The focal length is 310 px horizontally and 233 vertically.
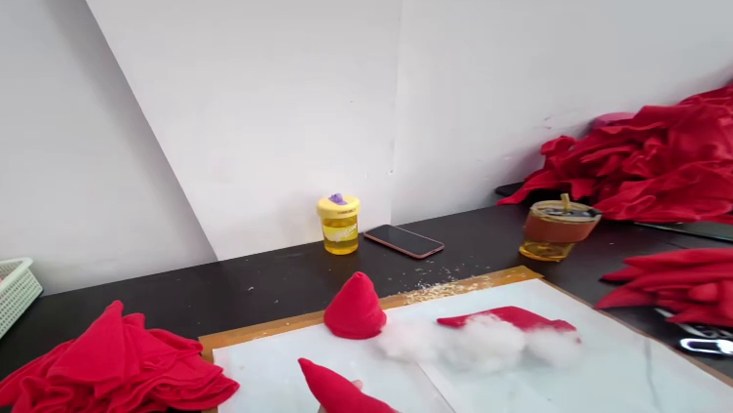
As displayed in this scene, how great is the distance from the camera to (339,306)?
40.0cm

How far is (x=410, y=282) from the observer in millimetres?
551

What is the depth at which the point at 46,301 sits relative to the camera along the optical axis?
1.564ft

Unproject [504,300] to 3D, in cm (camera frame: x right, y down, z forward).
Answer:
(20.5, 19.1, 50.5)

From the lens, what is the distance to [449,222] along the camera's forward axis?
82.0 cm

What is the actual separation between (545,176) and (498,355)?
65.5 centimetres

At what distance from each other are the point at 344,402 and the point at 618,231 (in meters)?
0.730

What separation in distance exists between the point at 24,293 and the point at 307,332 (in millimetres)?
586

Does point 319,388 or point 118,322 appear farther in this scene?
point 118,322

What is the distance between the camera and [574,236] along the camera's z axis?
23.65 inches

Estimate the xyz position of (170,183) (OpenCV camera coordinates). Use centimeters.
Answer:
(-35.4, -6.4, 51.7)

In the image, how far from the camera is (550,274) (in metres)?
0.592

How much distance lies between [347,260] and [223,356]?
1.139 ft

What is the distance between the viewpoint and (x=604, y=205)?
2.465ft

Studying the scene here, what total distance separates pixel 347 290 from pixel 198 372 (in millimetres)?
232

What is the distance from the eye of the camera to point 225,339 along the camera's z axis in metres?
0.394

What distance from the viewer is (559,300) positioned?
1.688 feet

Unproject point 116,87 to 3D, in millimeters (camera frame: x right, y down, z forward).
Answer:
(-365, -237, 432)

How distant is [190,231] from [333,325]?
0.401 metres
